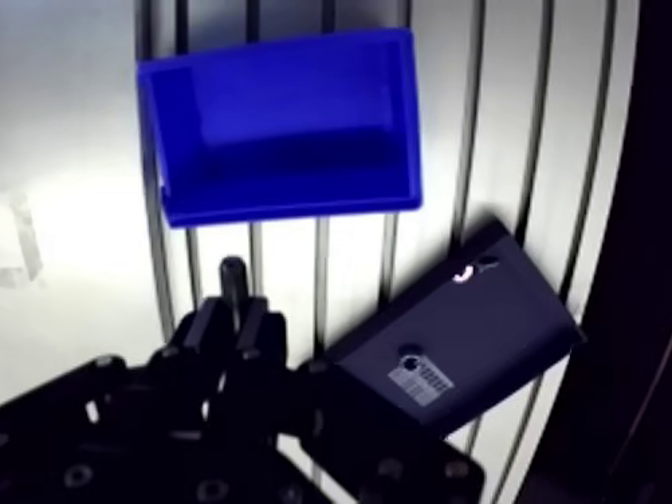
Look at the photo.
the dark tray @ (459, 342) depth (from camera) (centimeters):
40.9
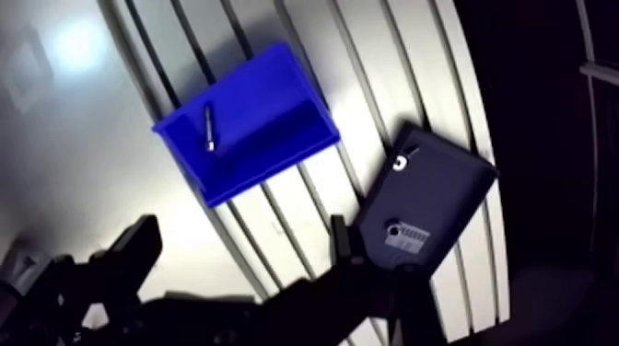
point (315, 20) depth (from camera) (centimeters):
33.2
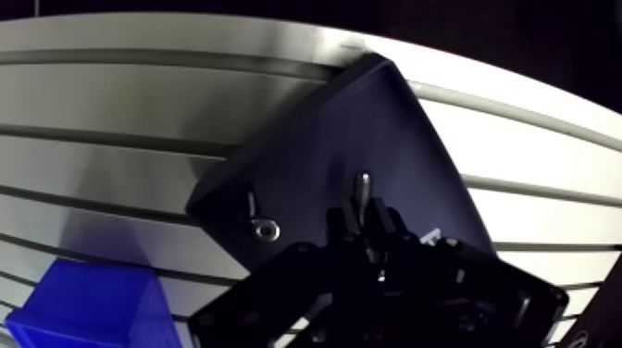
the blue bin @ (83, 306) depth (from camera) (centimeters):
18.9
